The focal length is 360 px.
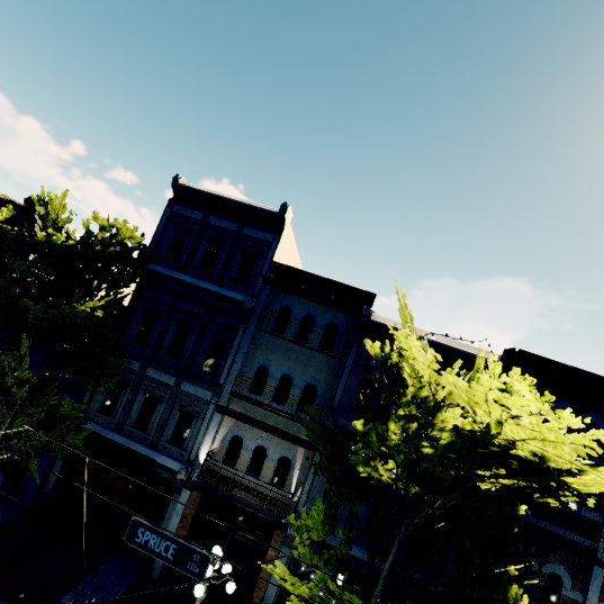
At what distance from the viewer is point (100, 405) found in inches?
553

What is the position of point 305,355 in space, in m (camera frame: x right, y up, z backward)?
(0.09, -2.11, -13.93)

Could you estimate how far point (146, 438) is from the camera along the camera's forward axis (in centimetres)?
1361

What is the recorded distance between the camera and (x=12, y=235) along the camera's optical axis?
10258 millimetres

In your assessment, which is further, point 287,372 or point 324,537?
point 287,372

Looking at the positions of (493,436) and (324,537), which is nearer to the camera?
(493,436)

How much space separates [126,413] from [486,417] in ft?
41.7

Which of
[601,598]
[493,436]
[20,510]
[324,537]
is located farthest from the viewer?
[20,510]

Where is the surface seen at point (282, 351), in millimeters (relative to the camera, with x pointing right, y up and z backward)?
(-782, -1960, -14017)

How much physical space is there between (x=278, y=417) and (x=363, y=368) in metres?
3.72

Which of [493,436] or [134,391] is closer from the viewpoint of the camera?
[493,436]

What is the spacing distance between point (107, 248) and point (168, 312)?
15.5ft

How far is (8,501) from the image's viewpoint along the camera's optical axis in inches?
512

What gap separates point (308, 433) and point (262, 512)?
534 centimetres

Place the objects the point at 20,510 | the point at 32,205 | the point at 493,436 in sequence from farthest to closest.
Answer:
the point at 32,205 > the point at 20,510 > the point at 493,436

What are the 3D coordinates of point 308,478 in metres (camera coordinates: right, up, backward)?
(0.21, -6.28, -12.71)

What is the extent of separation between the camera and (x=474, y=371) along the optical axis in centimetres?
973

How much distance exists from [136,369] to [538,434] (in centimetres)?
1334

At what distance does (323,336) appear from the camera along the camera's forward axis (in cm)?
1419

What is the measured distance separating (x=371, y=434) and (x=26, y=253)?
11364 millimetres

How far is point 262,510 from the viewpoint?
11.7 metres

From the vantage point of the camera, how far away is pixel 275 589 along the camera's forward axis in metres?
12.1

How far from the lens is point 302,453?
43.4ft
